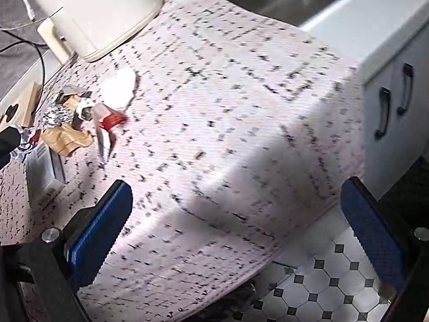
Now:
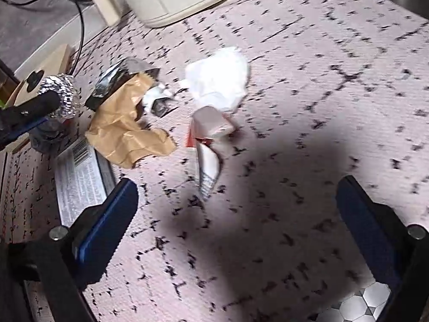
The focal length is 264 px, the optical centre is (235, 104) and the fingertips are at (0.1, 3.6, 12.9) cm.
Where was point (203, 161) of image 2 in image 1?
[102, 138]
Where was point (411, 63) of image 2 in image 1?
[237, 53]
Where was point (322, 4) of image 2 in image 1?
[193, 25]
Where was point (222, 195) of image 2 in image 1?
[114, 159]
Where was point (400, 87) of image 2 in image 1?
[226, 72]
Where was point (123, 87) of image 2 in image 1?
[63, 105]
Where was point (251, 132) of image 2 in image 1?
[133, 119]
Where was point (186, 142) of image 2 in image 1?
[96, 131]
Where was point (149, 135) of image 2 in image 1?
[77, 133]
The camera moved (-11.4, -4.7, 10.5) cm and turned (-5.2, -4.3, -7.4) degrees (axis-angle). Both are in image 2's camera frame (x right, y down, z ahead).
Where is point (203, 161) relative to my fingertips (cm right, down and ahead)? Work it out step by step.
In image 1: (102, 138)
Lens distortion: too large to triangulate
Estimated depth ≈ 19.0 cm
Right of the camera = (x - centre x) · depth / focal length = (203 - 235) · 19.0 / 264 = -2.3 cm
Down from the camera = (y - centre y) · depth / focal length = (161 - 104) · 19.0 / 264 = 4.1 cm
From the fingertips = (right, down, depth) - fingertips = (-2.3, 4.1, 19.0) - (0.1, 3.6, 12.9) = (-2.4, 0.5, 6.1) cm
Between the fingers? no
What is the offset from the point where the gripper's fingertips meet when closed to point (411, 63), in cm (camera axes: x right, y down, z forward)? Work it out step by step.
In image 1: (237, 53)
Lens distortion: too large to triangulate
Estimated depth ≈ 18.5 cm
Right of the camera ≈ 14.9 cm
Down from the camera ≈ -3.4 cm
From the fingertips = (right, down, depth) - fingertips = (14.9, -3.4, 18.5) - (0.1, 3.6, 12.9) = (14.8, -7.0, 5.6) cm
Between the fingers? no
